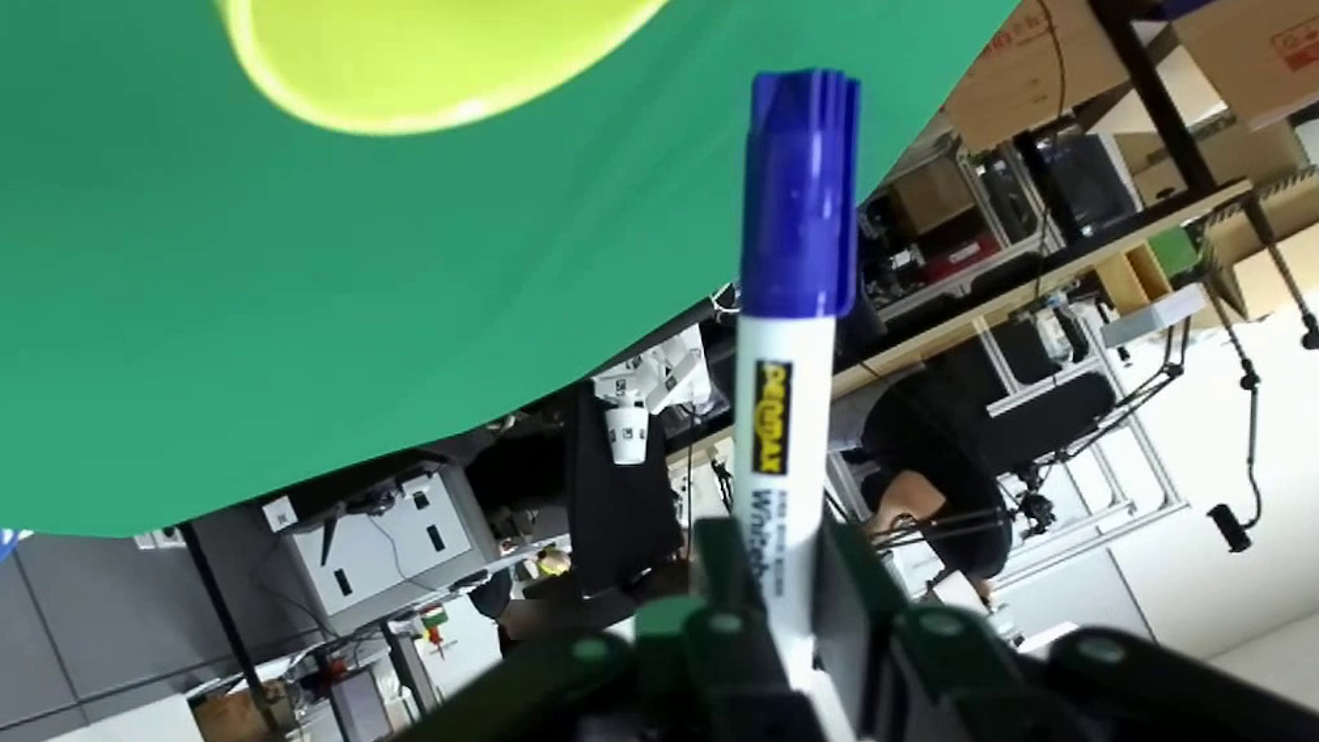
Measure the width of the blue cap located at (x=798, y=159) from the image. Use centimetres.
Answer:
1.6 centimetres.
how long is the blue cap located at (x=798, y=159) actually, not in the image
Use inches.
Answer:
1.4 inches.
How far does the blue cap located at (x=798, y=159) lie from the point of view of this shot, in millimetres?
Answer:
144 millimetres.
